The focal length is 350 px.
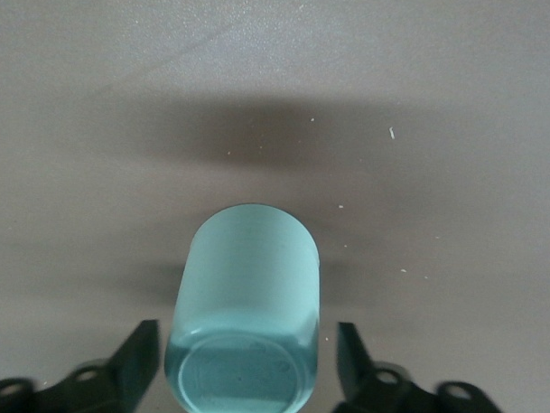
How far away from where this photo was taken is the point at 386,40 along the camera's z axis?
158 mm

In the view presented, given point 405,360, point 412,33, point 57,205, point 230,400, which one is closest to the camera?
point 230,400

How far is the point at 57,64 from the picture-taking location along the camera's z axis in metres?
0.162

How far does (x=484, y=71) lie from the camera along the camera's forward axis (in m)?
0.163

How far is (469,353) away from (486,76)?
0.547ft

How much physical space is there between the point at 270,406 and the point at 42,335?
0.170 m

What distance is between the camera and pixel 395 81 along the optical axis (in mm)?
164

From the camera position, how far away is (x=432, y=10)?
0.506ft

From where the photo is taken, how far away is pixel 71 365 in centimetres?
22.4

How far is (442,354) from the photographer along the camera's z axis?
0.221 metres

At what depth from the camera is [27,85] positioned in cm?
16.5

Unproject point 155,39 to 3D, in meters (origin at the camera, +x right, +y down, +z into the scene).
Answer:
(-0.054, -0.076, 0.158)

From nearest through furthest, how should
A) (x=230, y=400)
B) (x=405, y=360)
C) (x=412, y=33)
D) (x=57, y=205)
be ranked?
1. (x=230, y=400)
2. (x=412, y=33)
3. (x=57, y=205)
4. (x=405, y=360)

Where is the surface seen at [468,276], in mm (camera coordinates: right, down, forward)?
(112, 41, 201)

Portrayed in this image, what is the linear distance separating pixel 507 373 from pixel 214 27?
27.0cm

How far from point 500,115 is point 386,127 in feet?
0.183

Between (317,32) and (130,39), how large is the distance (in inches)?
3.35

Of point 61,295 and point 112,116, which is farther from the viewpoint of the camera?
point 61,295

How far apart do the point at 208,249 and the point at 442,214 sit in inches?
4.93

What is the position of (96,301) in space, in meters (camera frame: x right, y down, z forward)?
(-0.107, 0.057, 0.207)

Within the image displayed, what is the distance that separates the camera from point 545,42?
159 mm

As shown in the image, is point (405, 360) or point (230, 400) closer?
point (230, 400)

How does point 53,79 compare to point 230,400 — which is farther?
point 53,79
